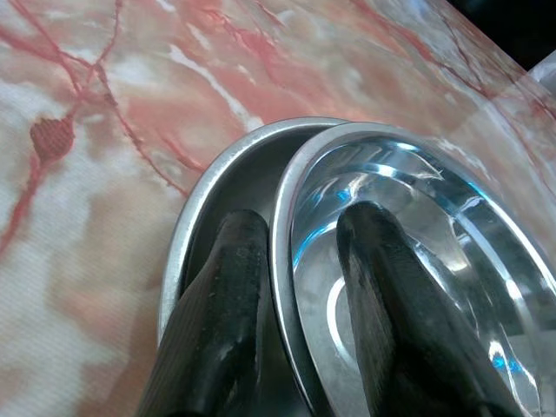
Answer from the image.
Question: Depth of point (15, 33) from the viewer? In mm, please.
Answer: about 154 mm

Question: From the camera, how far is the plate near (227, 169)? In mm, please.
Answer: about 137 mm

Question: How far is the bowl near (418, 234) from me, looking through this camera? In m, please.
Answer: about 0.17 m

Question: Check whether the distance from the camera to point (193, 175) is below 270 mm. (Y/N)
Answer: Y

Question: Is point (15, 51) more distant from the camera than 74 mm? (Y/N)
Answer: Y

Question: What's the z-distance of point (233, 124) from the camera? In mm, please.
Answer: about 190 mm

